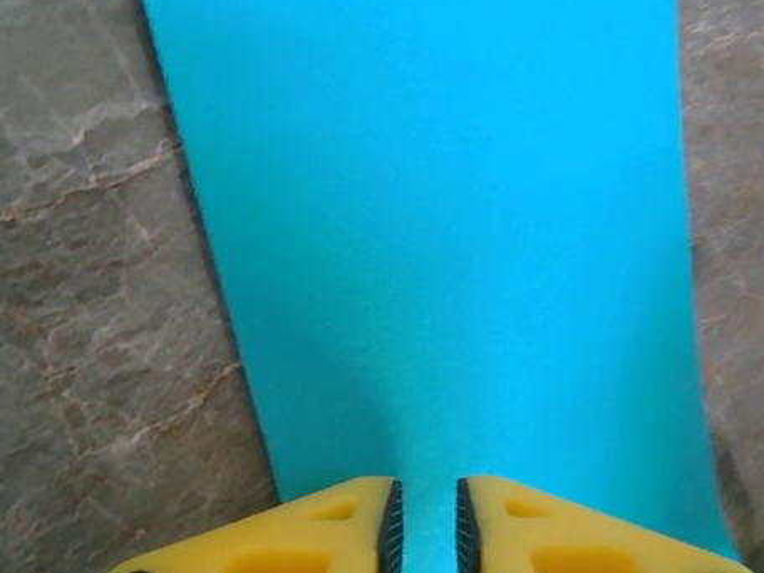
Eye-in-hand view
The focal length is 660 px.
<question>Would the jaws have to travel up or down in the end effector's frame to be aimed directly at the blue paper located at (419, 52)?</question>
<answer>up</answer>
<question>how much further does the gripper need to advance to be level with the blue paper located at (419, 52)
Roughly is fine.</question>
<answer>3 centimetres</answer>
